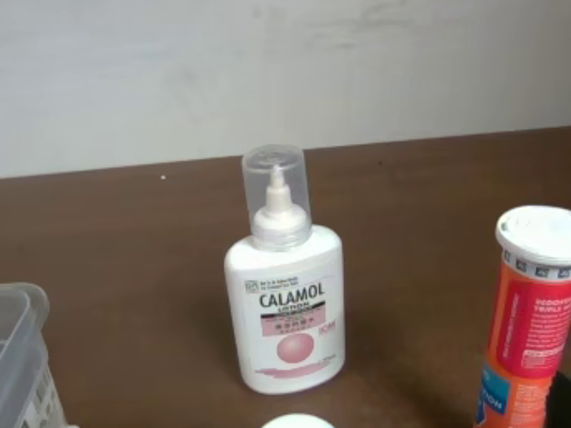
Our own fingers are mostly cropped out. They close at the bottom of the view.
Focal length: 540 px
Input: Is the gripper to the left of the container at pixel column 550, row 239 in the image?
Output: Yep.
Input: Is the gripper to the left of the white bottle at pixel column 284, row 264 in the image?
Output: Yep.
Input: Tell me how much farther the gripper must advance to line up with the white bottle at pixel column 284, row 264.
Output: 164 millimeters ahead.
Input: what is distance of the container at pixel column 550, row 239 to the camera
Output: Estimated at 190 millimeters.
